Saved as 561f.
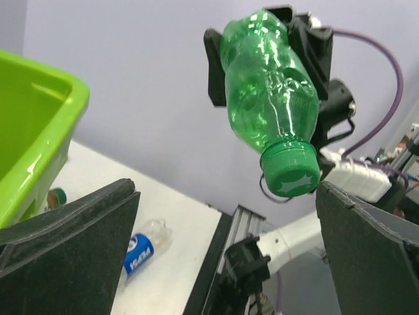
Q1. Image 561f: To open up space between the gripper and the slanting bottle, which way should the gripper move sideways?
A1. left

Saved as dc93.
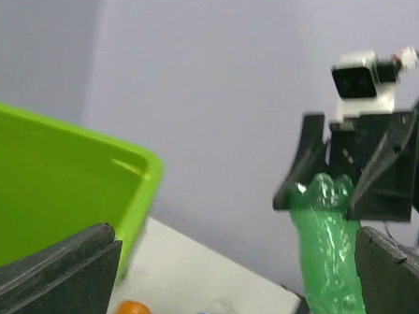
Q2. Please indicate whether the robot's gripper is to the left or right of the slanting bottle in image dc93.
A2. left

